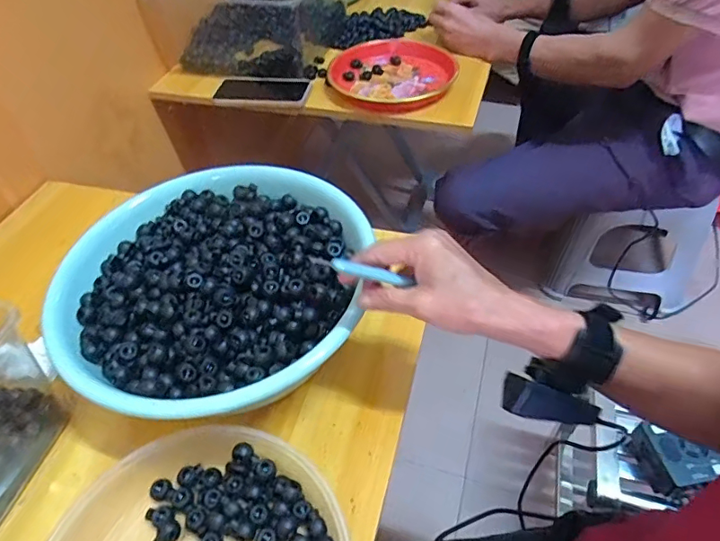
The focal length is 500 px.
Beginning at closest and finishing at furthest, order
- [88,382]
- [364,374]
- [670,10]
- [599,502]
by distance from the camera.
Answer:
[88,382]
[364,374]
[599,502]
[670,10]

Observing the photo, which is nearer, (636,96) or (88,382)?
(88,382)

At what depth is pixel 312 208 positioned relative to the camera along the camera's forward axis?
1.799 ft

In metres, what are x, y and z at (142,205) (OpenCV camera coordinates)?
(-0.234, -0.070, 0.534)

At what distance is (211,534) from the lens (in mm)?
386

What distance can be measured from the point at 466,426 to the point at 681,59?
67.7 cm

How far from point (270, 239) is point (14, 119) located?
1.531 ft

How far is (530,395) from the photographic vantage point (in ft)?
1.211

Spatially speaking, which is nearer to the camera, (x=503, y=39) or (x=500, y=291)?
(x=500, y=291)

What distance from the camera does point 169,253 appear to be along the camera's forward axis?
0.494 meters

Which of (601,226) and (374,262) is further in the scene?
(601,226)

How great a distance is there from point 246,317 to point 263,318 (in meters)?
0.015

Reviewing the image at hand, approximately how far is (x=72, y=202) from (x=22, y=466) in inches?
15.39

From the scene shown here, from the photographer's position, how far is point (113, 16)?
2.689 feet

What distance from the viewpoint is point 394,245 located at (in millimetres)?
368

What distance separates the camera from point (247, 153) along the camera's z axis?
1.177 metres

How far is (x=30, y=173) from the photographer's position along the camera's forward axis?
0.712 metres

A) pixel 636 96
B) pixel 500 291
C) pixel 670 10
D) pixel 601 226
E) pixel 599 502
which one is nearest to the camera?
pixel 500 291

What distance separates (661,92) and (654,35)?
12.3 centimetres

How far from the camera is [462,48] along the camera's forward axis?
2.908 ft

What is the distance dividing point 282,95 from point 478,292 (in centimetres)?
68.3

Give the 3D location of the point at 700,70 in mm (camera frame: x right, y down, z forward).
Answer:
(504, -295, 735)

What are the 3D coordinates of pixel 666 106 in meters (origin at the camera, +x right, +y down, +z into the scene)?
(0.514, -0.274, 0.832)
